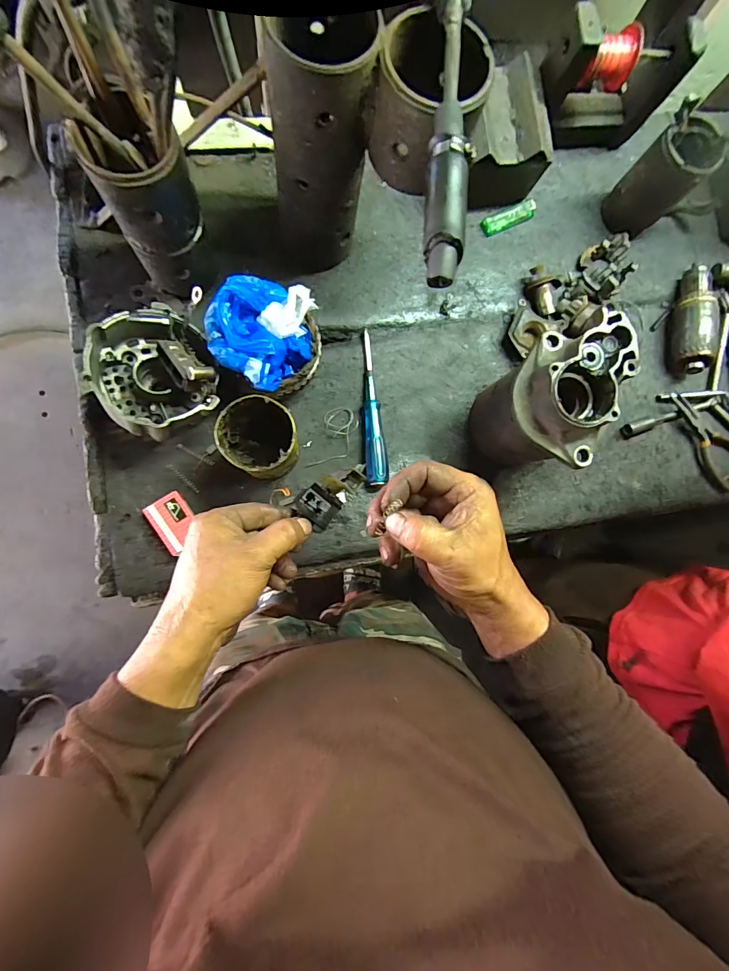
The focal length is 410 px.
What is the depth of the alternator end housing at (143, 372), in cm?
44.1
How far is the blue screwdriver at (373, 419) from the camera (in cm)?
50.7
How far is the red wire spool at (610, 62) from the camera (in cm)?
46.4
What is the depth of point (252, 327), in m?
0.409
